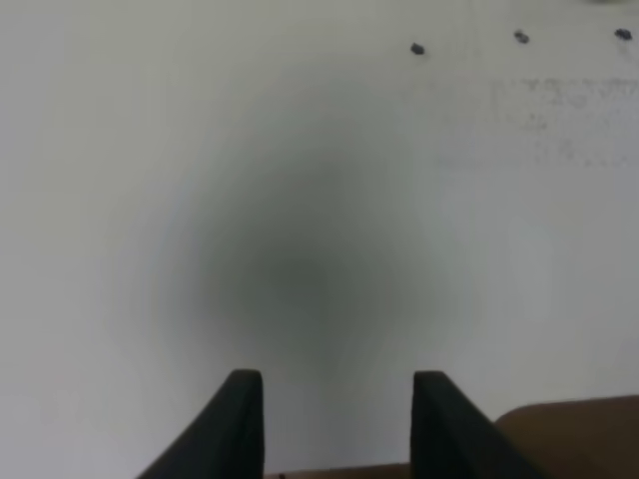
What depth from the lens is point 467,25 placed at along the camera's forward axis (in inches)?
15.83

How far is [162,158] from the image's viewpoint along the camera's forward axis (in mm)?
360

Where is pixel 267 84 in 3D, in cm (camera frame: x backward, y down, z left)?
(-37.9, -10.0, 3.6)

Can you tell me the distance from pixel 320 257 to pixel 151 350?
106 mm

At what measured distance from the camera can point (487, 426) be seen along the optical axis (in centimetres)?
9.6

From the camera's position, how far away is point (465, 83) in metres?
0.39

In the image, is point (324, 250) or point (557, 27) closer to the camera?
point (324, 250)

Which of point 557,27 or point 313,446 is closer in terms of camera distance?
point 313,446

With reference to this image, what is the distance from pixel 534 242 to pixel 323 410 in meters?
0.16

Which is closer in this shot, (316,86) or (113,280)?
(113,280)

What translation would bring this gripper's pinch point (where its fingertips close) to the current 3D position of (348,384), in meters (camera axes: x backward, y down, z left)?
(-0.208, 0.047, -0.010)

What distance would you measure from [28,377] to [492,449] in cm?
29.1

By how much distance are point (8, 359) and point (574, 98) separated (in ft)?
1.21

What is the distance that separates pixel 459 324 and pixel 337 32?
201 mm

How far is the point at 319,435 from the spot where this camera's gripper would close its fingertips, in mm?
212

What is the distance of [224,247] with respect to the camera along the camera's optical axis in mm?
348

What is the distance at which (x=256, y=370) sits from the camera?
334 mm

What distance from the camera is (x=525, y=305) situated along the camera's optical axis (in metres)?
0.35

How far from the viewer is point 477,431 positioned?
0.308ft

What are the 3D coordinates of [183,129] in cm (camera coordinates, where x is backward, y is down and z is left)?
(-36.6, -6.9, 8.5)

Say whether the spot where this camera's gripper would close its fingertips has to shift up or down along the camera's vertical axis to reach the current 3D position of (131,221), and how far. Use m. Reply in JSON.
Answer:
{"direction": "up", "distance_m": 0.043}

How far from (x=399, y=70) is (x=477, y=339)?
0.578 ft

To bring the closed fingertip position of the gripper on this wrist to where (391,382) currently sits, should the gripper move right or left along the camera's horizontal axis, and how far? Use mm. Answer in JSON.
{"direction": "right", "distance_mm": 34}

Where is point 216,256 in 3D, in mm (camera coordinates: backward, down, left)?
(-346, 7, 62)

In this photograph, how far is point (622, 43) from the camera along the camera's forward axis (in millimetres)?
408
